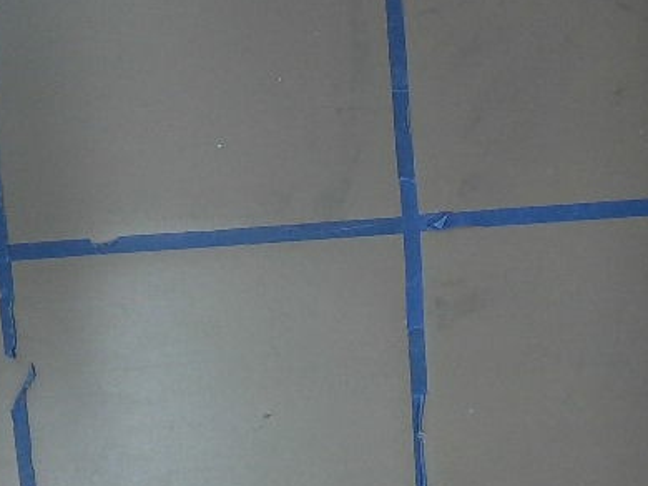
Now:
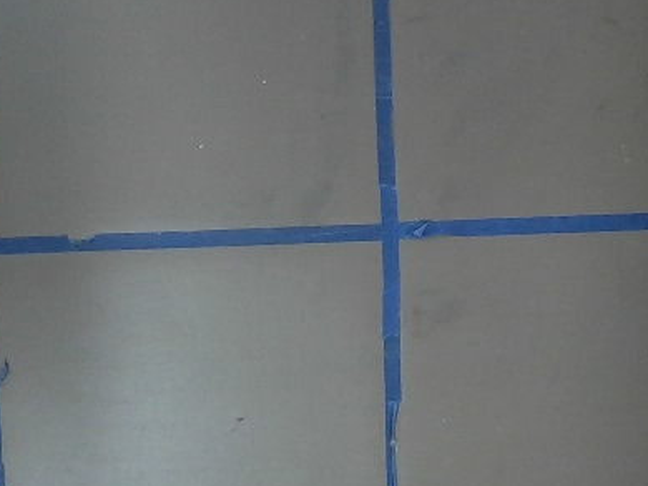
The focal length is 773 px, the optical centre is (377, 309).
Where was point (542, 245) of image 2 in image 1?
[563, 232]
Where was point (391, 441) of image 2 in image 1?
[418, 434]
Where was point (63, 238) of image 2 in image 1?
[86, 242]
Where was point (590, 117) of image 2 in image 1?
[608, 102]
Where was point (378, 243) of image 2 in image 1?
[399, 236]
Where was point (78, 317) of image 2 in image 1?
[104, 319]
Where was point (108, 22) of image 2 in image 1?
[124, 25]
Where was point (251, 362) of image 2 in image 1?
[276, 358]
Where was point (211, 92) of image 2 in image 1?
[228, 91]
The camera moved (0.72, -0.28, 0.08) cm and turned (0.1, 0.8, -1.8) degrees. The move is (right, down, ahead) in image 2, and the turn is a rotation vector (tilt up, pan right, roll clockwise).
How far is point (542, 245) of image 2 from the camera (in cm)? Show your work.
Match in image 1: (563, 232)
Lens distortion: small
With the camera's turn undone = (563, 232) rotated by (-0.1, -0.8, 1.8) degrees = (554, 239)
Disparity in x = 554 − 542 = 12 px
Pixels from centre = 554 − 377 = 177 px
Depth = (focal length × move right − pixels from centre × move ahead) ÷ disparity = (773 × 0.72 − 177 × 0.08) ÷ 12 = (556.56 − 14.16) ÷ 12 = 542.4 ÷ 12 = 45.2 cm
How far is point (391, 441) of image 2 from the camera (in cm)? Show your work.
Match in image 1: (418, 434)
Lens distortion: small
With the camera's turn undone = (418, 434) rotated by (-0.1, -0.8, 1.8) degrees = (403, 436)
Disparity in x = 403 − 391 = 12 px
Pixels from centre = 403 − 377 = 26 px
Depth = (focal length × move right − pixels from centre × move ahead) ÷ disparity = (773 × 0.72 − 26 × 0.08) ÷ 12 = (556.56 − 2.08) ÷ 12 = 554.48 ÷ 12 = 46.2 cm
